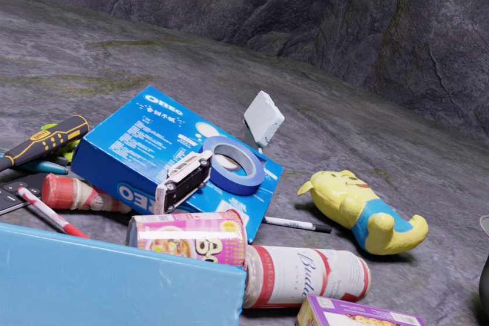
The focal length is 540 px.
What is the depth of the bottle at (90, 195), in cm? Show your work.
Edge pixels: (41, 193), (131, 208)
True size ≈ 11.2 cm
Size in pixels = √((131 - 41)² + (208 - 193)²) = 91 px
Distance = focal length · true size / size in pixels = 540 · 11.2 / 91 = 66.5 cm
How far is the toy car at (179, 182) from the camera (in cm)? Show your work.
Edge pixels: (154, 202), (211, 155)
True size ≈ 8.4 cm
Size in pixels = √((211 - 154)² + (202 - 155)²) = 74 px
Distance = focal length · true size / size in pixels = 540 · 8.4 / 74 = 61.3 cm
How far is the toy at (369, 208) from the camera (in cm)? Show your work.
Edge pixels: (309, 178), (416, 246)
True size ≈ 20.7 cm
Size in pixels = √((416 - 309)² + (246 - 178)²) = 127 px
Distance = focal length · true size / size in pixels = 540 · 20.7 / 127 = 88.0 cm
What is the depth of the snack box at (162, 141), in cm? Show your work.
Edge pixels: (88, 133), (257, 232)
True size ≈ 26.2 cm
Size in pixels = √((257 - 88)² + (232 - 133)²) = 196 px
Distance = focal length · true size / size in pixels = 540 · 26.2 / 196 = 72.2 cm
